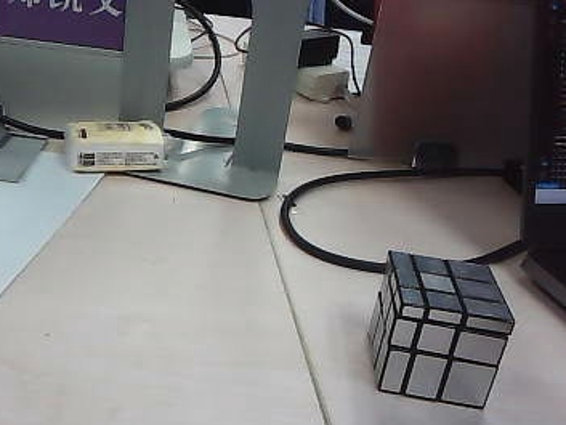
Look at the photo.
Camera distance of the mirrored silver cube located at (x=440, y=327)? Use centimeters.
39
What's the depth to the spot at (x=127, y=376)? Use centimeters.
38
From this vantage point, how far off is the spot at (x=481, y=138)? Use centimeters.
73
I need the depth offset of the spot at (x=302, y=69) relative to the spot at (x=334, y=364), please. Use centimeters.
46
From where this photo was taken, how far away is the spot at (x=274, y=148)? Use centimeters.
64
